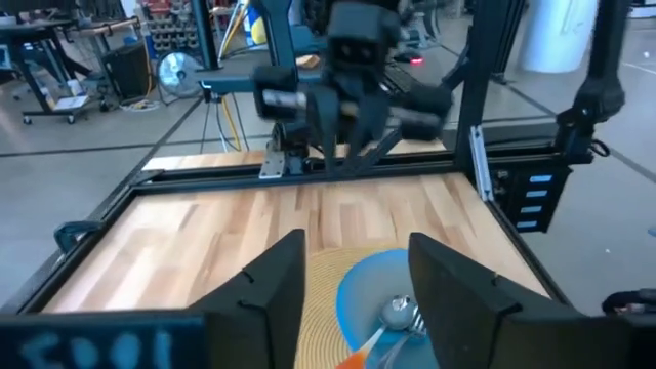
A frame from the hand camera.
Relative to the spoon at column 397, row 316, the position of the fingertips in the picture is higher.
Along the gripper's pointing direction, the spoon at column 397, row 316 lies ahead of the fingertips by 239 mm.
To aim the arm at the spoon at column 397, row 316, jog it 72 mm to the right and 238 mm down.
